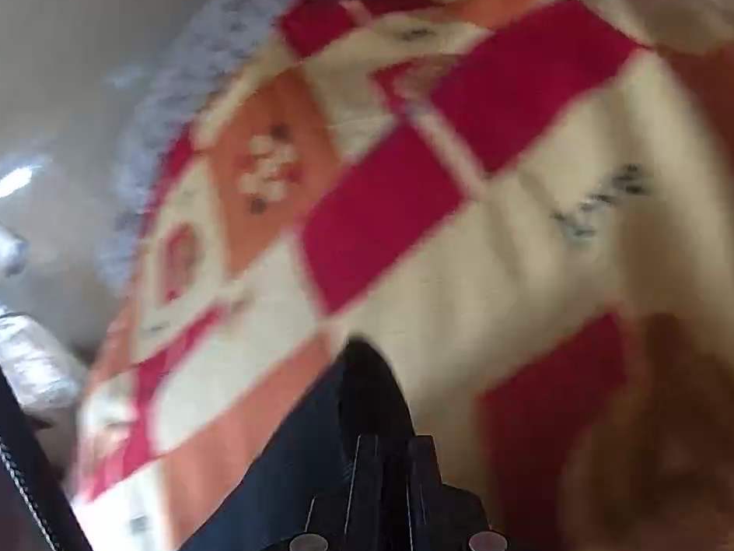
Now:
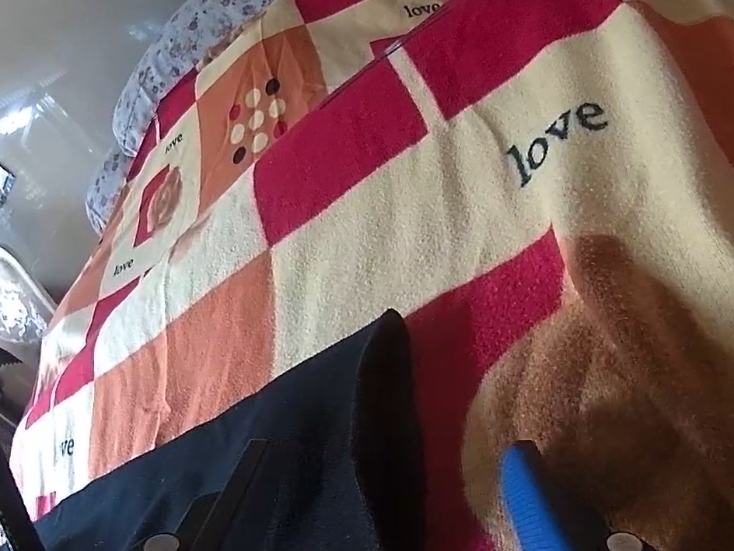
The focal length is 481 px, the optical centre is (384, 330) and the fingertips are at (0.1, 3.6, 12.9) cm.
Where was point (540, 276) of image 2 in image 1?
[608, 352]
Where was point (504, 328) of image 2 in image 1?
[581, 401]
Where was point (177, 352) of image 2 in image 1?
[247, 433]
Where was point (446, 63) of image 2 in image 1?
[477, 122]
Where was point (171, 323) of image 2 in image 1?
[234, 401]
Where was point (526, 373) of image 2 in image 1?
[609, 448]
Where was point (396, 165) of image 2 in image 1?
[447, 234]
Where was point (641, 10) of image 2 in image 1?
[665, 56]
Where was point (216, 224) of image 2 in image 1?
[263, 295]
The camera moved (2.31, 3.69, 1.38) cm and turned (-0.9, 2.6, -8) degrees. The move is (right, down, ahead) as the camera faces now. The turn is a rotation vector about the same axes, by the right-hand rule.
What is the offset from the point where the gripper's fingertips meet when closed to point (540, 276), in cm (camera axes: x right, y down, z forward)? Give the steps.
Match in image 1: (608, 352)
Lens distortion: significant, but it mostly cancels in the depth
With the camera's turn undone = (608, 352) rotated by (0.9, -2.6, 8) degrees = (577, 373)
Shift in y = 373 − 276 = 97 px
Pixels from centre = 373 − 330 = 43 px
Depth = (focal length × move down − pixels from centre × move ahead) ÷ shift = (481 × 3.69 − 43 × 1.38) ÷ 97 = (1774.89 − 59.34) ÷ 97 = 1715.55 ÷ 97 = 17.7 cm
Right of the camera ≈ 6.0 cm
Down from the camera ≈ -2.0 cm
From the fingertips = (right, down, depth) − fingertips = (6.0, -2.0, 17.7) − (0.1, 3.6, 12.9) = (5.9, -5.6, 4.8) cm
Is that point where the fingertips would close? no
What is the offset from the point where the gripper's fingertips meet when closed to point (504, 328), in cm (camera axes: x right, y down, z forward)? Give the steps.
Match in image 1: (581, 401)
Lens distortion: too large to triangulate
Depth by eye ≈ 16.5 cm
Right of the camera = (x − centre x) × depth ÷ focal length = (504 − 384) × 16.5 ÷ 481 = 4.1 cm
Down from the camera = (y − centre y) × depth ÷ focal length = (328 − 330) × 16.5 ÷ 481 = -0.1 cm
From the fingertips = (right, down, depth) − fingertips = (4.1, -0.1, 16.5) − (0.1, 3.6, 12.9) = (4.0, -3.7, 3.6) cm
Is that point where the fingertips would close? no
